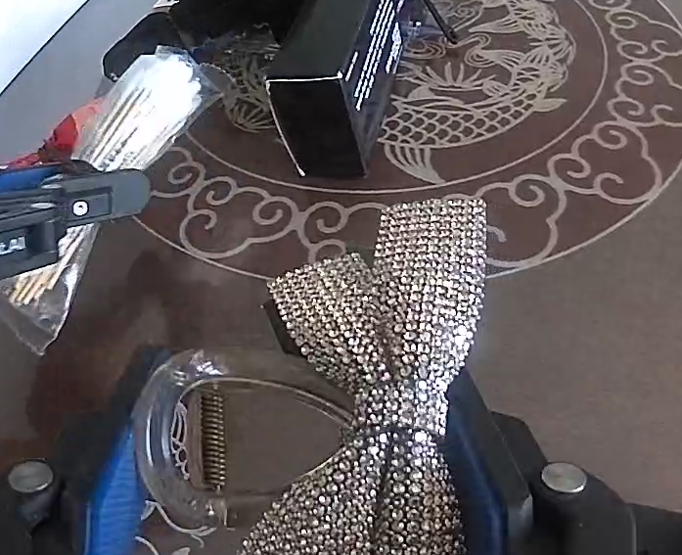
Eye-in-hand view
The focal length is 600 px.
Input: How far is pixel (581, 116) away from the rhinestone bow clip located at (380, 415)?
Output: 0.225 m
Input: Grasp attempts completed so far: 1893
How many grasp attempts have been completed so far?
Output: 1893 grasp attempts
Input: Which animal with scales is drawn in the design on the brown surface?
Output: A fish
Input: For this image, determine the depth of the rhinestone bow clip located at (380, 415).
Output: 0.101 m
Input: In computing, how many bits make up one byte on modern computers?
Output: Eight bits
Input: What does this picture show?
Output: A gripper with blue-lined jaws is around a sparkly bow hair clip above a brown patterned surface, with a bag of cotton swabs and a black box nearby.
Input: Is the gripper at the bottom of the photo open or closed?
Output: The gripper is partly open, with its jaws on either side of a sparkly bow clip.
